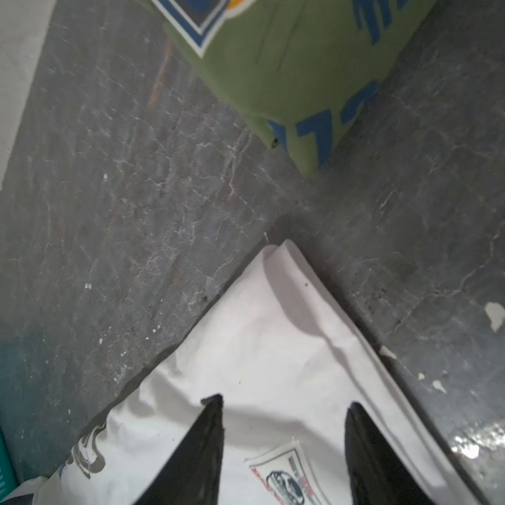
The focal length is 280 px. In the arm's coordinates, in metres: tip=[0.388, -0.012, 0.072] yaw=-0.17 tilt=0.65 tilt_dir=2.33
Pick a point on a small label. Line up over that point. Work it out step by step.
Small label: at (281, 469)
Spot straight below the gripper: (347, 355)
Gap right in the picture: about -0.037 m
Gap up in the picture: about -0.072 m
Picture right, in the arm's axes = (cos(yaw), sin(yaw)) = (cos(-0.17), sin(-0.17)) = (0.986, -0.169)
Picture up, in the arm's axes = (-sin(yaw), cos(yaw)) = (0.169, 0.986)
Move = gap right * picture right + gap up * picture up = -0.037 * (0.986, -0.169) + (-0.072) * (0.169, 0.986) = (-0.049, -0.065) m
New position = tip + move = (0.388, -0.012) + (-0.049, -0.065) = (0.339, -0.077) m
Length of the move = sqrt((-0.049)^2 + (-0.065)^2) = 0.081 m
Lined up before moving (within 0.02 m)? 0.081 >= 0.02, so no
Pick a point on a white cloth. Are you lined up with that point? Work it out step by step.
White cloth: at (275, 349)
Spot straight below the gripper: (347, 355)
Gap right in the picture: about -0.039 m
Gap up in the picture: about -0.005 m (measured in the arm's xy plane; from this camera angle, the point appears above the landing spot)
Picture right, in the arm's axes = (cos(yaw), sin(yaw)) = (cos(-0.17), sin(-0.17)) = (0.986, -0.169)
Picture up, in the arm's axes = (-sin(yaw), cos(yaw)) = (0.169, 0.986)
Move = gap right * picture right + gap up * picture up = -0.039 * (0.986, -0.169) + (-0.005) * (0.169, 0.986) = (-0.039, 0.002) m
New position = tip + move = (0.388, -0.012) + (-0.039, 0.002) = (0.349, -0.010) m
Length of the move = sqrt((-0.039)^2 + 0.002^2) = 0.039 m
Lined up (within 0.02 m)? 0.039 >= 0.02, so no
